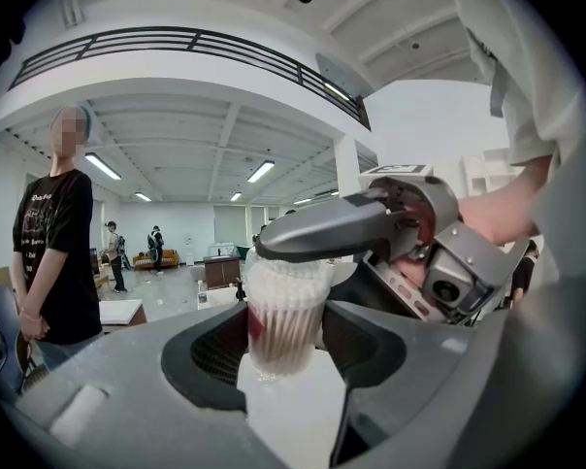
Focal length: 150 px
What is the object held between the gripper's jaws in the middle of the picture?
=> A clear tub of cotton swabs
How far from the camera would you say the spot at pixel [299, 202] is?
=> 5.41 metres
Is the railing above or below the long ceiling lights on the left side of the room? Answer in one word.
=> Above
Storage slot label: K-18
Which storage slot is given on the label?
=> The label gives storage slot K-18.
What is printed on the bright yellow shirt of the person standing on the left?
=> The shirt of the person on the left is black, not yellow, and has pale lettering on it.
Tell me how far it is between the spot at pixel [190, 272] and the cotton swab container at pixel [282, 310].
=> 4.58 metres
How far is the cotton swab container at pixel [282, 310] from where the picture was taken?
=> 0.07 metres
